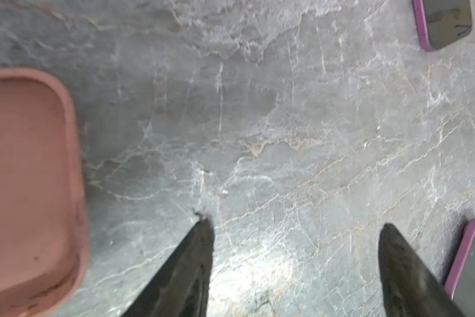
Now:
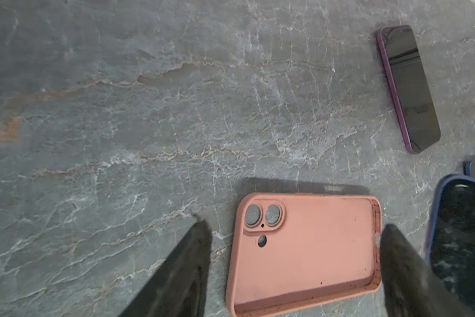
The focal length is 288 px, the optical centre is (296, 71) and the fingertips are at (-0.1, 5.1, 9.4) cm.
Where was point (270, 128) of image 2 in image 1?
out of view
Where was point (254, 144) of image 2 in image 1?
[115, 5]
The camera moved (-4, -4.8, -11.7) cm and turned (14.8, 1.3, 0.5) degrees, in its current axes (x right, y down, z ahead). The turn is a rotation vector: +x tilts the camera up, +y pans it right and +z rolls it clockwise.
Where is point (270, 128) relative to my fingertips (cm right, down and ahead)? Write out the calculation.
Same point in image 1: out of view, so can't triangulate
Estimated depth ≈ 24.0 cm
Right of the camera ≈ -2.1 cm
Down from the camera ≈ 4.5 cm
Offset = (right, down, depth) - fingertips = (-2.1, 4.5, 24.0) - (-0.1, 5.1, 9.4) = (-2.0, -0.6, 14.6) cm
Between the fingers? no
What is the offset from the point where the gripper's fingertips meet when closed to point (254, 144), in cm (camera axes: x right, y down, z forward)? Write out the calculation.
Same point in image 1: (115, 5)
Lens distortion: small
Corrected for the turn = (115, 5) rotated by (-14.8, -1.3, -0.5) degrees = (110, 82)
Disparity in x = 110 - 254 = -144 px
Pixels from centre = 110 - 296 = -186 px
Depth = (focal length × move right - pixels from centre × move ahead) / disparity = (288 × (-4) - (-186) × (-11.7)) / (-144) = (-1152 - 2176.2) / (-144) = -3328.2 / (-144) = 23.1 cm
Right of the camera ≈ -3.3 cm
Down from the camera ≈ 5.5 cm
Offset = (right, down, depth) - fingertips = (-3.3, 5.5, 23.1) - (-0.1, 5.1, 9.4) = (-3.2, 0.4, 13.7) cm
Between the fingers? no
